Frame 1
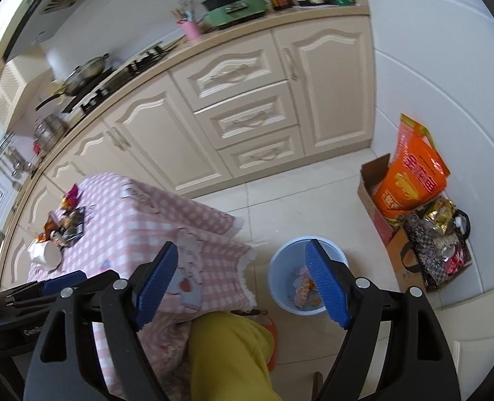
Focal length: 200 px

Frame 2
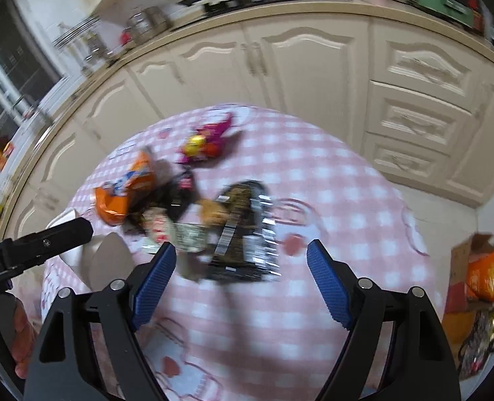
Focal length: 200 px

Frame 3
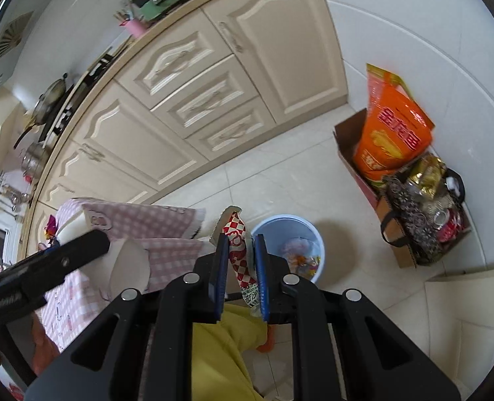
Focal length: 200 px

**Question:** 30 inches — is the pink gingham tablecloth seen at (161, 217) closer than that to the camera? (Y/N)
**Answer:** Y.

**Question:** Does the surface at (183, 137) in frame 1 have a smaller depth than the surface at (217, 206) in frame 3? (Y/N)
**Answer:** Y.

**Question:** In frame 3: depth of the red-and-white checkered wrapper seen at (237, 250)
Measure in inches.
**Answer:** 4.9 inches.

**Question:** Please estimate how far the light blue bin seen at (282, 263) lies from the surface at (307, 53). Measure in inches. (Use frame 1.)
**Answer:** 30.0 inches.

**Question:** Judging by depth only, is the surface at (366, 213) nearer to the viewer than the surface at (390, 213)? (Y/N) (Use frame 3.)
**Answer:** N.

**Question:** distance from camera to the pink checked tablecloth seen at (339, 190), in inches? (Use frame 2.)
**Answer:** 6.2 inches.

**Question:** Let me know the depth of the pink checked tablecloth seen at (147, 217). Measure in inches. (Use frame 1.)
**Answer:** 10.4 inches.

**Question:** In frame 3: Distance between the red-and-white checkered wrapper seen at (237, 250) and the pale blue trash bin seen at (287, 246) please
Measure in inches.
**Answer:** 26.5 inches.

